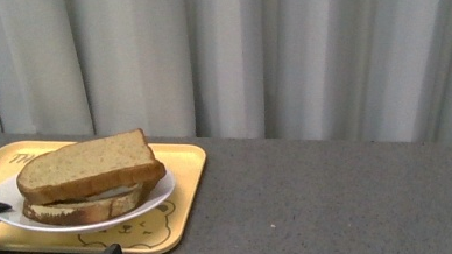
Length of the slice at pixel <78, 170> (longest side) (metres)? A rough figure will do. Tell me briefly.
Measured along its longest side, the slice at pixel <78, 170> is about 0.14 m.
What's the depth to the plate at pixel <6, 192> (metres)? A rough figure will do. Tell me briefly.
The plate at pixel <6, 192> has a depth from the camera of 0.55 m.
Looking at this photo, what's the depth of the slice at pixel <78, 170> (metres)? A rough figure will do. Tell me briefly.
In this image, the depth of the slice at pixel <78, 170> is roughly 0.50 m.
